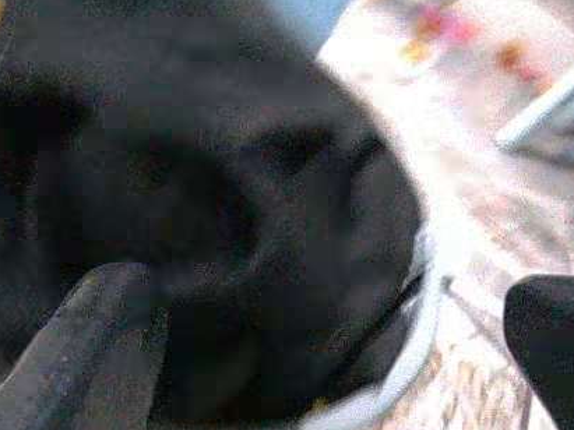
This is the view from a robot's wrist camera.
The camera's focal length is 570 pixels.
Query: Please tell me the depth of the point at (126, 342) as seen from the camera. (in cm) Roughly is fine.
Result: Approximately 8 centimetres.
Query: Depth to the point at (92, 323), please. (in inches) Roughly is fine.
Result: Approximately 3 inches.
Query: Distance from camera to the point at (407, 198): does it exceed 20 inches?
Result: No.
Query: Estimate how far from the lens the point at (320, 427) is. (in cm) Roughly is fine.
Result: Approximately 25 centimetres.
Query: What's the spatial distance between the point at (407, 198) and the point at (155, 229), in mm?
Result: Approximately 179 millimetres.
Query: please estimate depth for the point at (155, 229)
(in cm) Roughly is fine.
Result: Approximately 20 centimetres.
